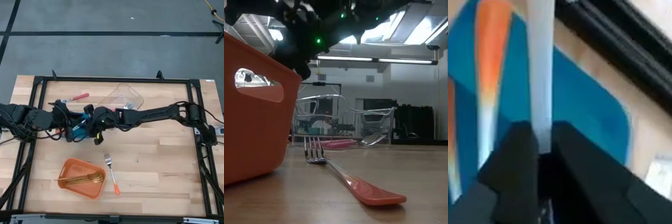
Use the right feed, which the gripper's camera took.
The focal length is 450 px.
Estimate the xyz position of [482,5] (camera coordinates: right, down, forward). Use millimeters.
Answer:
(-41, -57, 231)

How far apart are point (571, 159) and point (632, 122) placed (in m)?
0.333

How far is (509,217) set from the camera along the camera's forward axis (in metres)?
0.062

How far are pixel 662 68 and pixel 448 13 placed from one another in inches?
9.16

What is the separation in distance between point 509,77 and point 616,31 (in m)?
0.169

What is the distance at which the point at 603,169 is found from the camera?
0.258 feet

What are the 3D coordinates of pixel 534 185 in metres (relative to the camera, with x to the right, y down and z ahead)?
(-0.004, 0.012, 0.072)

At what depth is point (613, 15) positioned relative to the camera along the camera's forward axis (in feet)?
1.404

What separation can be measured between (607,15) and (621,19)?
0.069ft

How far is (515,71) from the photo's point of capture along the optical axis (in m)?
0.274

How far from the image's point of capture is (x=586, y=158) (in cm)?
8.3

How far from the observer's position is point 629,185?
73 mm

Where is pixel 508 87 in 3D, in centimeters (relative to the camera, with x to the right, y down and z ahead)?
(-3.3, -1.5, 27.9)

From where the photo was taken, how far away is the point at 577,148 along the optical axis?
8.7 cm

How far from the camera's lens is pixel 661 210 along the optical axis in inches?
2.63

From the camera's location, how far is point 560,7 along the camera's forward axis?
15.02 inches
